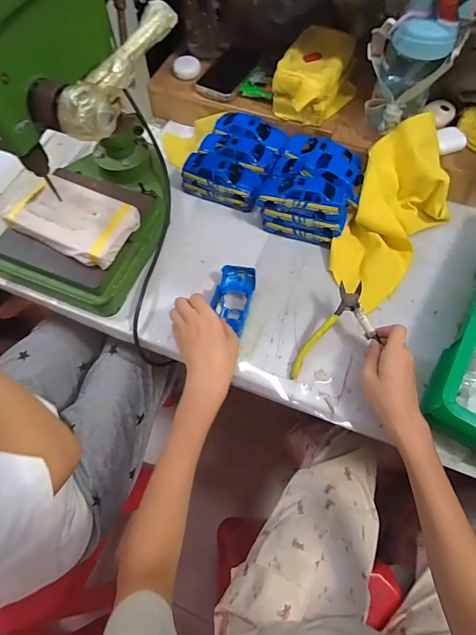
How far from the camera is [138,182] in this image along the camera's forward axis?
1.946ft

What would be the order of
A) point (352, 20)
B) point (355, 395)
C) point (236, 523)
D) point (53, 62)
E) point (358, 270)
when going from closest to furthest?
point (53, 62) → point (355, 395) → point (358, 270) → point (352, 20) → point (236, 523)

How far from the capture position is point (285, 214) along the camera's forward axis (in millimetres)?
552

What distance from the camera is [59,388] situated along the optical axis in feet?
2.128

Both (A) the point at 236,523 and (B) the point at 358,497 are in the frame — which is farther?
(A) the point at 236,523

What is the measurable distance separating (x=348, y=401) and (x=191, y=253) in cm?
32.7

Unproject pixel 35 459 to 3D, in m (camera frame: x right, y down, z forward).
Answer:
(-0.189, 0.132, 0.335)

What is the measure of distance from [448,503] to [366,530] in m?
0.260

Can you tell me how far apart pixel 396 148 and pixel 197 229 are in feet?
1.100

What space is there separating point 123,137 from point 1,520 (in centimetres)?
52.6

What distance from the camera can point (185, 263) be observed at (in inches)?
22.69

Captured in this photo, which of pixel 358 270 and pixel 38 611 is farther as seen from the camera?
pixel 38 611

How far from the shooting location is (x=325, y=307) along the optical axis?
545mm

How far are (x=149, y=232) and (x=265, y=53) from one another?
1.416 feet

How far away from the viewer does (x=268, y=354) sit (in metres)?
0.513

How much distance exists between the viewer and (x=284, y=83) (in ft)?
1.889

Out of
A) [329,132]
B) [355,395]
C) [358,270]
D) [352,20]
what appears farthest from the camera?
[352,20]

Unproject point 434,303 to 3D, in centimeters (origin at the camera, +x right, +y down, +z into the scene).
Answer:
(29.4, -2.1, 54.4)

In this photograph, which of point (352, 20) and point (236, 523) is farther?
point (236, 523)

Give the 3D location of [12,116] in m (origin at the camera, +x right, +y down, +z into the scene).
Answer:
(-0.227, -0.202, 0.365)

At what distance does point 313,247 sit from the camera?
1.907 feet

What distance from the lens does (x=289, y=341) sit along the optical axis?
51.5 centimetres

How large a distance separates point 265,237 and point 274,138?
18.2 cm
